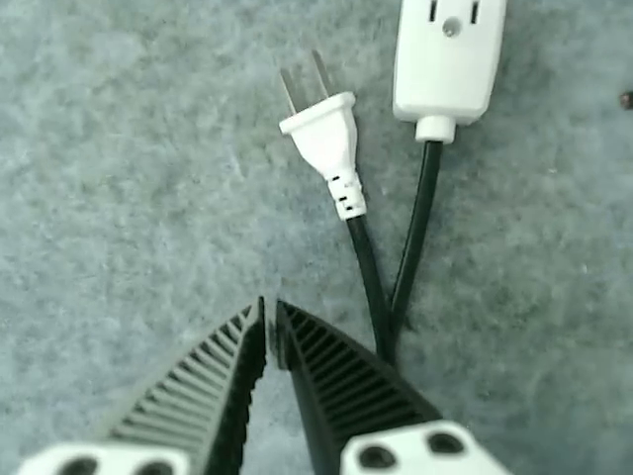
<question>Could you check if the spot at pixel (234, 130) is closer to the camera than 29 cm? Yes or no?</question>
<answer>Yes.</answer>
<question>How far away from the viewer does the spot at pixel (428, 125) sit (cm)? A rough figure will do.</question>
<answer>13 cm.</answer>
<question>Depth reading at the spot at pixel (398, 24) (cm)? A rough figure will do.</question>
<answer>14 cm.</answer>
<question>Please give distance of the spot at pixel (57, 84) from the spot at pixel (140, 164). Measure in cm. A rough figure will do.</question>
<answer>4 cm.</answer>
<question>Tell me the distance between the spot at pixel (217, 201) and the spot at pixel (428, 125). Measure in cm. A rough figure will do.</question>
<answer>7 cm.</answer>
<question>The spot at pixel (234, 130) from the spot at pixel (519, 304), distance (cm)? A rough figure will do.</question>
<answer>10 cm.</answer>
